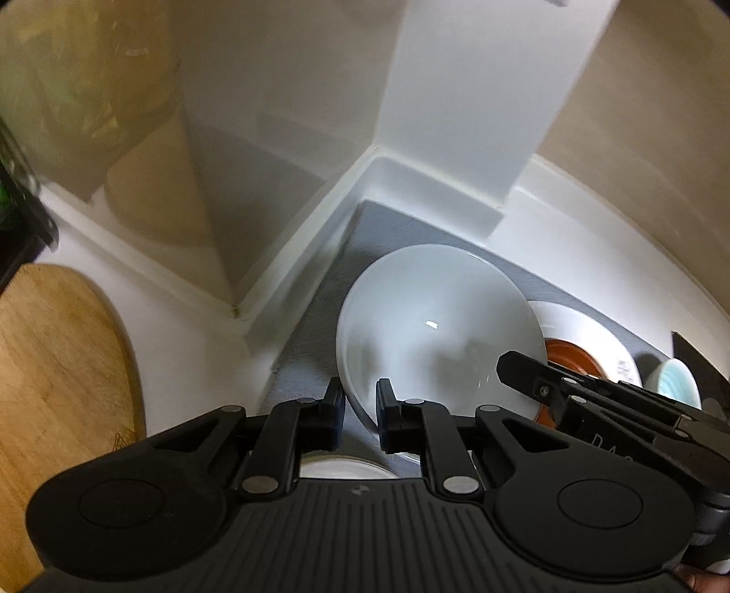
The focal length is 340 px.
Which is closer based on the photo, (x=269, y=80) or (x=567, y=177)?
(x=269, y=80)

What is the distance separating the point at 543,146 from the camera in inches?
14.14

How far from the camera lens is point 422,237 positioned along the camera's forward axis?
321 millimetres

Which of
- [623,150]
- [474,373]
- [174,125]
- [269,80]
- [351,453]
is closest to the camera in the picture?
[174,125]

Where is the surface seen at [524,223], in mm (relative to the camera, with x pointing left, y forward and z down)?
(-199, 380, -103)

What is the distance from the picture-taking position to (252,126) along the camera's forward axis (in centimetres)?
13.2

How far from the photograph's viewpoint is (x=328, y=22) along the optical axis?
0.124 meters

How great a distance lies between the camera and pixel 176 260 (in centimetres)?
19.1

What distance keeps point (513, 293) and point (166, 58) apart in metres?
0.188

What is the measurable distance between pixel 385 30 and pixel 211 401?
0.299 meters

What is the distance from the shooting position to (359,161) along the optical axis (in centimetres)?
30.0

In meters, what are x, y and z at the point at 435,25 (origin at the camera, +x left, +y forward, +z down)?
(-0.056, 0.192, -0.215)

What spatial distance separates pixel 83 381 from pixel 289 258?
0.201 m

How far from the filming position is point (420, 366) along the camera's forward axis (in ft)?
0.615

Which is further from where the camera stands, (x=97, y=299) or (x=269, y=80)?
(x=97, y=299)

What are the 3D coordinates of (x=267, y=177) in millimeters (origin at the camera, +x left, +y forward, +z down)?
(51, 172, -70)

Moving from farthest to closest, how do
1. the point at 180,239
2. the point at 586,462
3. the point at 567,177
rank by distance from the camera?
the point at 567,177, the point at 180,239, the point at 586,462

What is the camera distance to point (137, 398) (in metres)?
0.217

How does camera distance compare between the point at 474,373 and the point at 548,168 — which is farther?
the point at 548,168

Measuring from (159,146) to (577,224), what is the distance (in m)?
0.486

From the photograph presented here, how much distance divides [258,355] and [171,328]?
79 millimetres

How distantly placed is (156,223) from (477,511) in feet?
0.633

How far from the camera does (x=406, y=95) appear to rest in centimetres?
25.6
